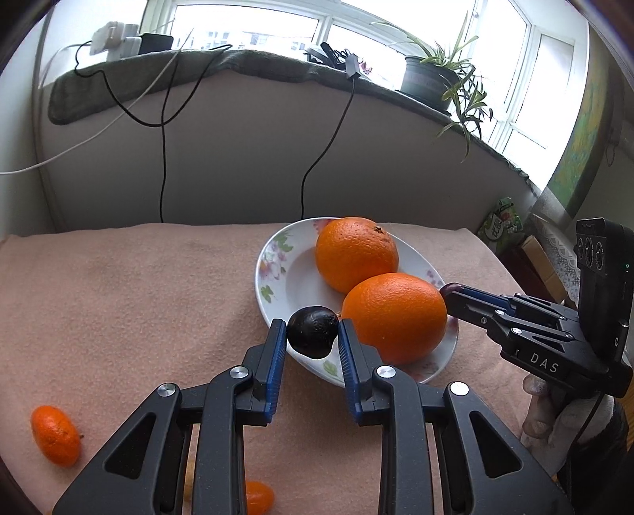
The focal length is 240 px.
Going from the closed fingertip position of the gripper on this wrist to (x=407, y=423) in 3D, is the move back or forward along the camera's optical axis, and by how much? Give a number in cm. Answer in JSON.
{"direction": "back", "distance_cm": 7.6}

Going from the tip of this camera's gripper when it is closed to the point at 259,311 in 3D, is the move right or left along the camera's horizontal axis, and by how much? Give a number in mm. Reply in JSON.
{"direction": "left", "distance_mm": 42}

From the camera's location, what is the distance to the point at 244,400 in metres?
0.069

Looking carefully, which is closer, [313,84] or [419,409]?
[419,409]

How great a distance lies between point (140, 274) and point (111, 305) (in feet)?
0.133

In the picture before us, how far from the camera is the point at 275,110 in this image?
30.2 centimetres

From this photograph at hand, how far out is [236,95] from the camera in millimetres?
267

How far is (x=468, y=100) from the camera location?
0.282 m

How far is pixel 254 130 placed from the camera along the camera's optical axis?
313 mm

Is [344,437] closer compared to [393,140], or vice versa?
[344,437]

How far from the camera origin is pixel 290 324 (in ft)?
0.396

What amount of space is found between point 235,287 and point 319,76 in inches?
12.50

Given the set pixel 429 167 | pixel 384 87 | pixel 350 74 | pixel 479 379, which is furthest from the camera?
pixel 429 167

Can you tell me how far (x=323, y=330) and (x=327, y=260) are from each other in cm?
8.8

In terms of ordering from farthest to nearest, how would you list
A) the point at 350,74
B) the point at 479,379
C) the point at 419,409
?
the point at 350,74, the point at 479,379, the point at 419,409

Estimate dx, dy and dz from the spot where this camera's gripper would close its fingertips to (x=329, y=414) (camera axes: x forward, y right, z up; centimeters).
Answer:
(0.9, 1.1, -6.6)

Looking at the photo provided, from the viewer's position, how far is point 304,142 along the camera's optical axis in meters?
0.353

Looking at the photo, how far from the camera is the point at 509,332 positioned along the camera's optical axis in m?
0.111

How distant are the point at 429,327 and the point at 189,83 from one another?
1.253 ft

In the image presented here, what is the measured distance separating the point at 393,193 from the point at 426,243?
0.636 feet

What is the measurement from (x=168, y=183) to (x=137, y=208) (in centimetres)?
7.4

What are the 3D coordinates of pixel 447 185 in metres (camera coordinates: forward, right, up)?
(0.529, 0.344, 0.198)

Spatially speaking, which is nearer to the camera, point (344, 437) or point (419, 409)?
point (419, 409)

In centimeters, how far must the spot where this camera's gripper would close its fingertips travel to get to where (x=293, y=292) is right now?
6.6

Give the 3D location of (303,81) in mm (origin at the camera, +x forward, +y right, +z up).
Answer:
(281, -12, 264)

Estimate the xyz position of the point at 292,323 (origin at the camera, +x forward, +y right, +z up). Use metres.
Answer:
(0.120, -0.010, -0.030)

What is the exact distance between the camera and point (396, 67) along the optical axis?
2.996 feet
